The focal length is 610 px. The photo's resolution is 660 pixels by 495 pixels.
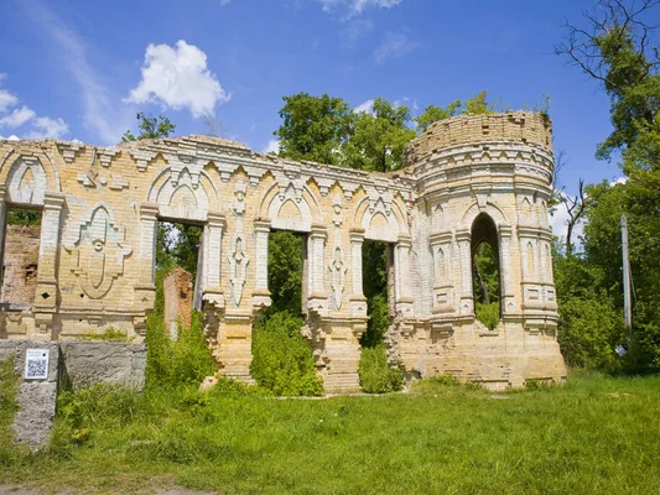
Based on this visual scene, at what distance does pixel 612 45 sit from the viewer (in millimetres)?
26253

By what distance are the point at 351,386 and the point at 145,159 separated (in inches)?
273

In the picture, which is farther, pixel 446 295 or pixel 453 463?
pixel 446 295

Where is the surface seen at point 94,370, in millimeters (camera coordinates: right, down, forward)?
(-3100, 1623, 7981)

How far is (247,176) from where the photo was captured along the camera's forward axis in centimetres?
1413

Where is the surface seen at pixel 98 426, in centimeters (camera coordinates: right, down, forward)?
(-279, 215, 729)

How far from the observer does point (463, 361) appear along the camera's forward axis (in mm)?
14454

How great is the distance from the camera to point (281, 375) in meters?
13.6

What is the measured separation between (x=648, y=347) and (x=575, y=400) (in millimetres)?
9684

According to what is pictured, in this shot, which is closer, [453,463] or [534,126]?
[453,463]

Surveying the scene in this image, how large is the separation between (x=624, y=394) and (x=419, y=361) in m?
5.08

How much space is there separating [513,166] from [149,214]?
874cm

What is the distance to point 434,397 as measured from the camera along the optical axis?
12175mm

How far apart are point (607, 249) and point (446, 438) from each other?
17.5 metres

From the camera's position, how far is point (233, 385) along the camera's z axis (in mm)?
12347

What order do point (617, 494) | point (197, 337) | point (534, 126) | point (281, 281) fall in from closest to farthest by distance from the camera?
point (617, 494), point (197, 337), point (534, 126), point (281, 281)

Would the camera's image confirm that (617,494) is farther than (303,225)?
No

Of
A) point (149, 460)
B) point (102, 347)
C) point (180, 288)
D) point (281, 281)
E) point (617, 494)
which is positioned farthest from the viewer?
point (281, 281)

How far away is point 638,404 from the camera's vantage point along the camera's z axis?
30.7 feet

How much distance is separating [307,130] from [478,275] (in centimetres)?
1040

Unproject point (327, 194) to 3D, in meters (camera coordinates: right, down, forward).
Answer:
(-0.06, -1.31, 15.13)

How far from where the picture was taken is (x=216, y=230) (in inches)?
528

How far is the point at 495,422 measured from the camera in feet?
28.6
